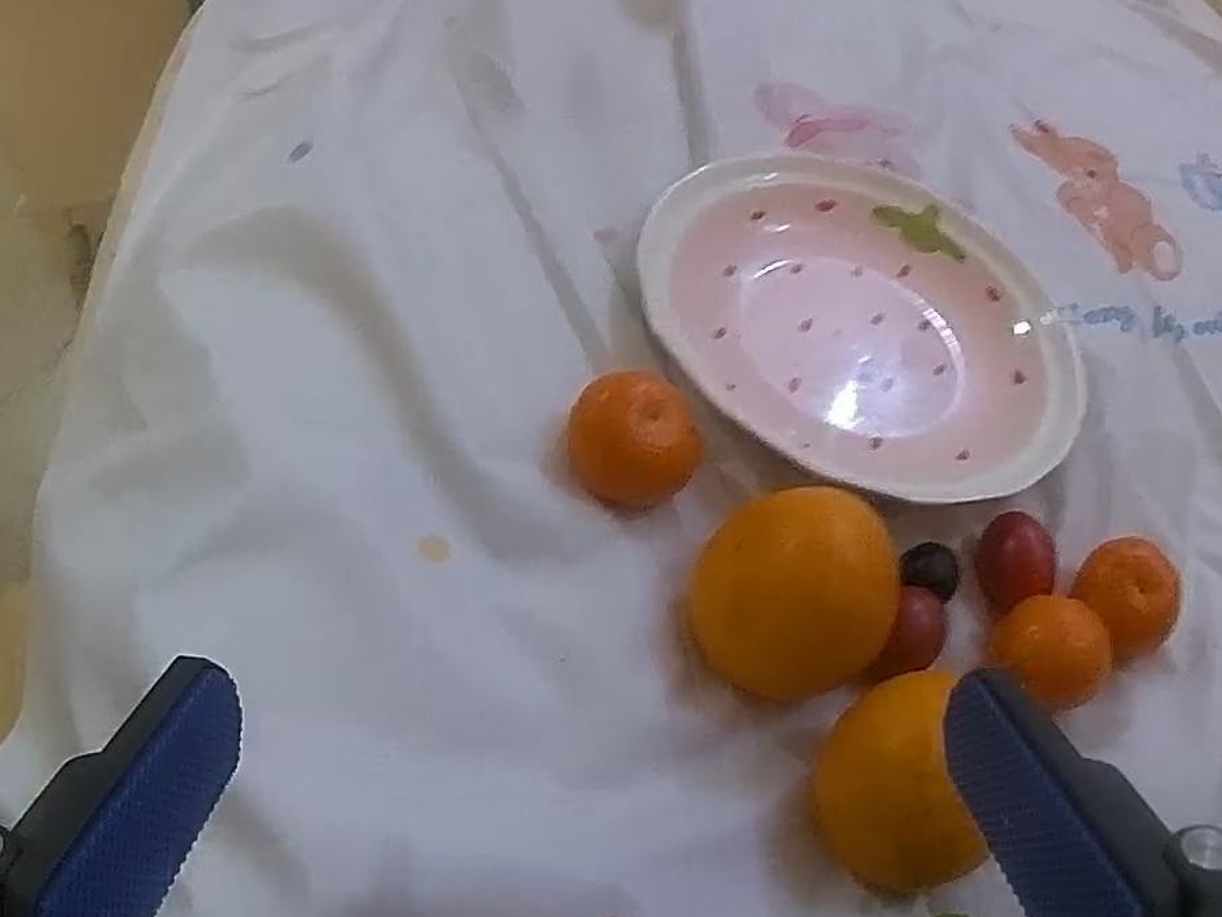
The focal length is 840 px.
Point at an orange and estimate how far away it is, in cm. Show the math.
Location: (799, 578)
Edges: (691, 628), (897, 559)
Apparent size = √((897 − 691)² + (628 − 559)²) = 217 px
Physical size ≈ 6.2 cm
Distance = focal length × physical size / apparent size = 840 × 6.2 / 217 = 24.0 cm
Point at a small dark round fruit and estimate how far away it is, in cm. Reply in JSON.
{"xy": [927, 566], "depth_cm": 26.6}
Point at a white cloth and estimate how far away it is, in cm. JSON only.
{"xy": [490, 21], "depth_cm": 43.0}
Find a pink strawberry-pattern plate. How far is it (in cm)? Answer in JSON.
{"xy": [837, 308], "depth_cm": 35.5}
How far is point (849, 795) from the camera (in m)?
0.194
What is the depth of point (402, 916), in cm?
16.7
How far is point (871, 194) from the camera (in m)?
0.381
